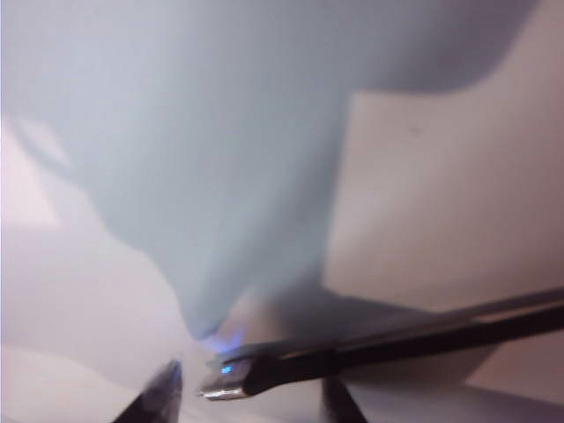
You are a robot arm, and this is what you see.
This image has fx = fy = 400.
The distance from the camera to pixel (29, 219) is 92 millimetres.
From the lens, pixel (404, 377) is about 105 millimetres away.
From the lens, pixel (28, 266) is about 108 millimetres away.
